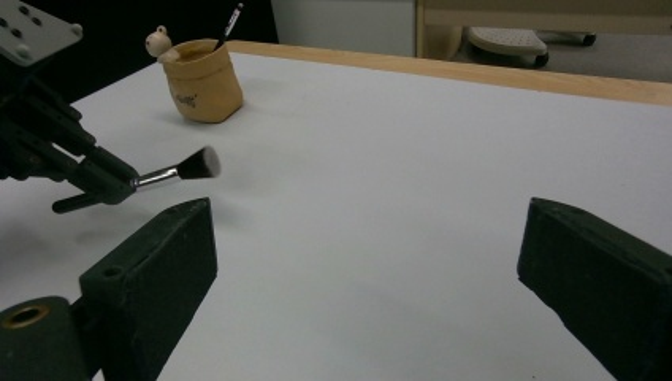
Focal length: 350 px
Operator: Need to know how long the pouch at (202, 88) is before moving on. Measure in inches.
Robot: Looks like 4.1 in.
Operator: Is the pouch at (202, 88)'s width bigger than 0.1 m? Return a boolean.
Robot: false
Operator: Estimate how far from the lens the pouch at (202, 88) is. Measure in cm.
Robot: About 38.4 cm.
